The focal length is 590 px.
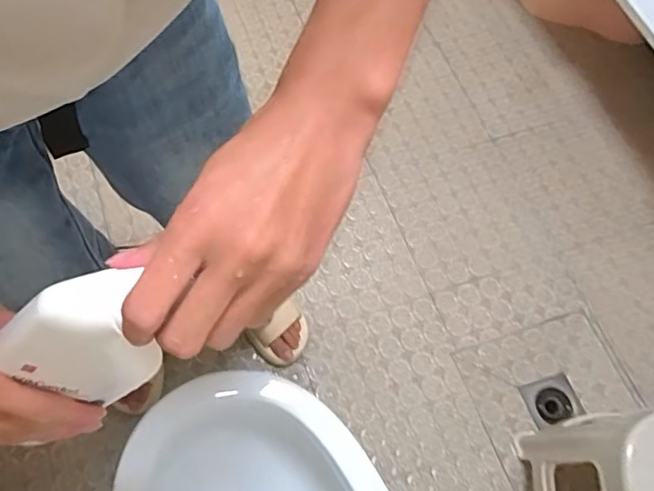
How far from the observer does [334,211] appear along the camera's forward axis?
0.905ft

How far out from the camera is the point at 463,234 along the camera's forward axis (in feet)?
4.504

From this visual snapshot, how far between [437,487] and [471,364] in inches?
9.90

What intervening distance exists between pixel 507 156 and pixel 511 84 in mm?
224

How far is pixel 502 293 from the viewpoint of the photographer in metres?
1.326

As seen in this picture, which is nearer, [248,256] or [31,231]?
[248,256]

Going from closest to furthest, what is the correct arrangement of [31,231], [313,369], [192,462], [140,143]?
1. [140,143]
2. [31,231]
3. [192,462]
4. [313,369]

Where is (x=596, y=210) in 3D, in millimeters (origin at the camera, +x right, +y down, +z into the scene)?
(603, -82, 1448)

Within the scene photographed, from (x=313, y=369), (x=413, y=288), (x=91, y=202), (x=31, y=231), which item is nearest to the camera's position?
(x=31, y=231)

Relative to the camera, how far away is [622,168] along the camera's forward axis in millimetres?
1506

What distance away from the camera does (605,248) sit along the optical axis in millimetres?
1414

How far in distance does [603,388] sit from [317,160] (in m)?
1.184

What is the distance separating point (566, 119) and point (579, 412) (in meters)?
0.712

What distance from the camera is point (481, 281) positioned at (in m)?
1.332

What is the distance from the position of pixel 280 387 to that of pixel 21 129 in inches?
17.60

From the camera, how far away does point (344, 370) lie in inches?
47.24

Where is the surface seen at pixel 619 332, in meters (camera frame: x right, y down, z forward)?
(0.599, 0.180, 1.342)

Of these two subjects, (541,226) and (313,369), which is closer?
(313,369)

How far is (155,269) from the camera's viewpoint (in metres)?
0.234

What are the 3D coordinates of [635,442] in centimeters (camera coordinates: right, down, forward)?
(44.7, 29.1, 95.7)

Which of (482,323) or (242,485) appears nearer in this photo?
(242,485)

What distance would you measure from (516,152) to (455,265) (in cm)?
34.5

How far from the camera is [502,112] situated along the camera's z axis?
1.521 meters
